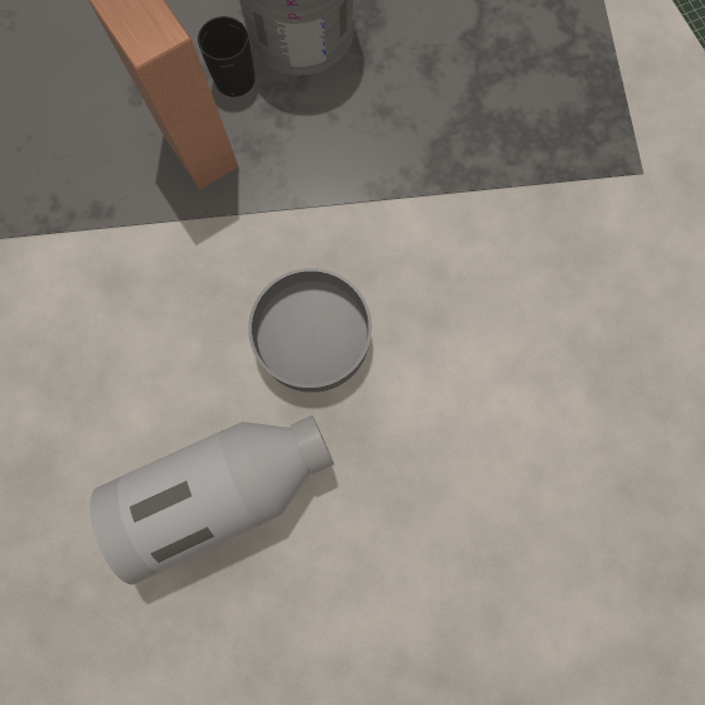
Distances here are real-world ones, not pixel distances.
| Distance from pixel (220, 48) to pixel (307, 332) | 20 centimeters |
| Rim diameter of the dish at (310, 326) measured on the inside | 7 centimeters |
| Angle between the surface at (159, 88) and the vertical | 0° |
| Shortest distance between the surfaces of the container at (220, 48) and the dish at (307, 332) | 14 centimeters |
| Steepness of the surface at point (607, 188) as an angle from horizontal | 0° |
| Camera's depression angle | 78° |
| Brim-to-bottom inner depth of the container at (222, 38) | 3 centimeters |
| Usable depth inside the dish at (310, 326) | 2 centimeters |
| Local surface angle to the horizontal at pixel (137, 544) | 23° |
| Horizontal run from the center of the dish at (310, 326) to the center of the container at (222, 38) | 19 centimeters |
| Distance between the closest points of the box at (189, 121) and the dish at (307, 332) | 9 centimeters |
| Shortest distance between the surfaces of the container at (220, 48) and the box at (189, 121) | 2 centimeters |
